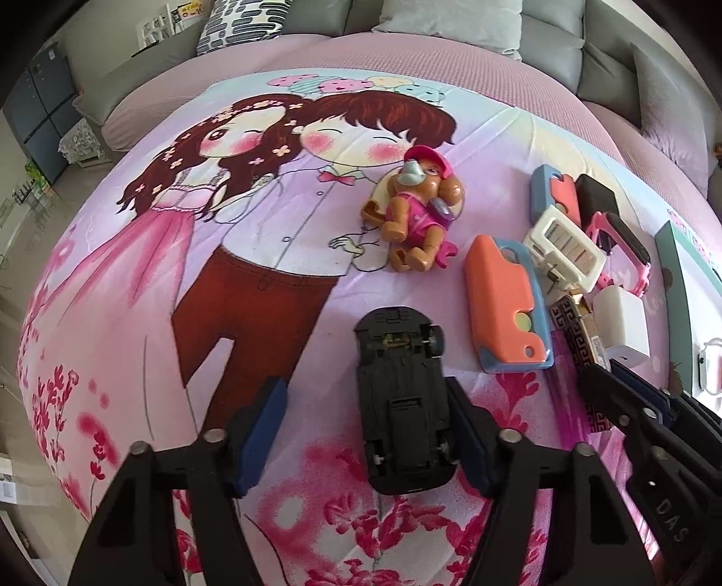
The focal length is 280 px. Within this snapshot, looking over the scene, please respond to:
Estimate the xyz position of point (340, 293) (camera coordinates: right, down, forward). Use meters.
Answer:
(-0.009, -0.008, 0.137)

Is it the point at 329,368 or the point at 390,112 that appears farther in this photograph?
the point at 390,112

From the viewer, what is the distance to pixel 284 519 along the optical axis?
0.092 meters

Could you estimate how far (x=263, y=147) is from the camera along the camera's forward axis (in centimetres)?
18.8

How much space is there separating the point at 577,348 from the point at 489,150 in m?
0.171

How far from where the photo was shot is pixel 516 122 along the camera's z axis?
21.5cm

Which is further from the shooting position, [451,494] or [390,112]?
[390,112]

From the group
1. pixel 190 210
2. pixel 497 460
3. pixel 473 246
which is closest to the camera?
pixel 497 460

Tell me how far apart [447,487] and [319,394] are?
0.234 ft

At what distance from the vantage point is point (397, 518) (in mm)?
93

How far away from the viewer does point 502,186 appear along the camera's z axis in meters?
0.169

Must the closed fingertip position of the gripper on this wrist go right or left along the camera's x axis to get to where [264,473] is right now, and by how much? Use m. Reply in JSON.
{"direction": "left", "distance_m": 0.041}

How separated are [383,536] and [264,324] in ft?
0.375

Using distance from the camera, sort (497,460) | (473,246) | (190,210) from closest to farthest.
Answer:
(497,460) → (473,246) → (190,210)

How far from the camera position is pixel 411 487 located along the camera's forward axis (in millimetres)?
86

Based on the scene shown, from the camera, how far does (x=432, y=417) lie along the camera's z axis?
0.092 m

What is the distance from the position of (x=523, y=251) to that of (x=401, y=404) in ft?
0.336

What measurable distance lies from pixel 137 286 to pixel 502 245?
0.720ft

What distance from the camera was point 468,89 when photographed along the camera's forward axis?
262 millimetres

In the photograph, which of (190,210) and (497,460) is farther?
(190,210)

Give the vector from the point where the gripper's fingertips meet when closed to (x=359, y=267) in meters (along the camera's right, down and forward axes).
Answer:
(0.000, -0.057, 0.013)

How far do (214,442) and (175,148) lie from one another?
284 mm

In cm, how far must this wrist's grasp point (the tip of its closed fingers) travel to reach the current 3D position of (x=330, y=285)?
5.0

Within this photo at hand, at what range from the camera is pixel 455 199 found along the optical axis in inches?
5.50

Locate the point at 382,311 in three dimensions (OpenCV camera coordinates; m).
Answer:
(0.009, 0.000, 0.113)

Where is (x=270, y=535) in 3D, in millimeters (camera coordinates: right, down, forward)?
(-39, 99, 88)

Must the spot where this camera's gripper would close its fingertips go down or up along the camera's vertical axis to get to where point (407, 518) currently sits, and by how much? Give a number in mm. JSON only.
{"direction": "down", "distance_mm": 54}
